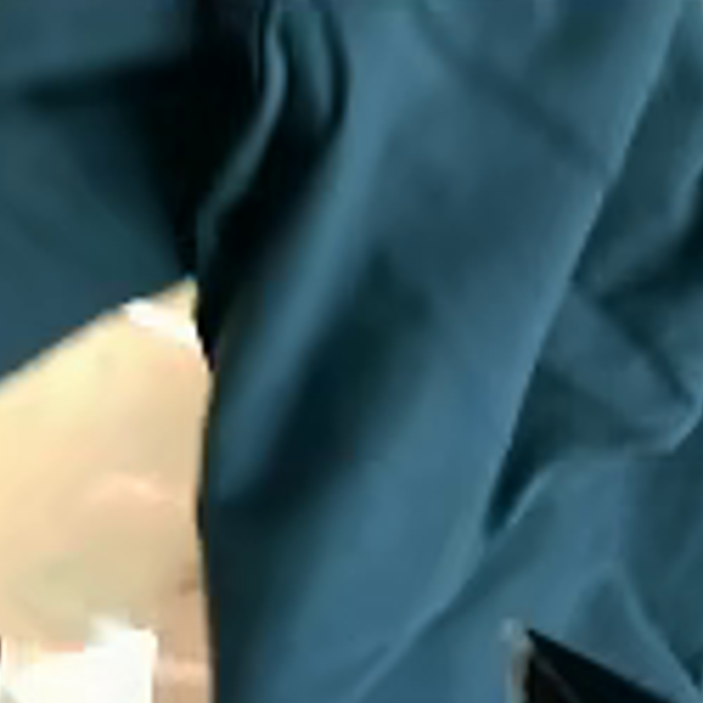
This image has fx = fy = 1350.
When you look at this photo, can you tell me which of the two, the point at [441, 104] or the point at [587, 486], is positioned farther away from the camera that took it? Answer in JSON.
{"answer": "point at [587, 486]"}
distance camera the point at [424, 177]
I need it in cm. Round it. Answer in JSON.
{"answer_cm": 32}
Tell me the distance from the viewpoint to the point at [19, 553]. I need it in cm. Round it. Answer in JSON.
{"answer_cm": 28}
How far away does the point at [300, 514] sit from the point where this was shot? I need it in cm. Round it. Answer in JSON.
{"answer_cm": 30}
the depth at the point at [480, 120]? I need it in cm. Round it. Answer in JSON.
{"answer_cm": 32}
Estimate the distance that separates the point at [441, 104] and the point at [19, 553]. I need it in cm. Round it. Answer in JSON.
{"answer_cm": 14}
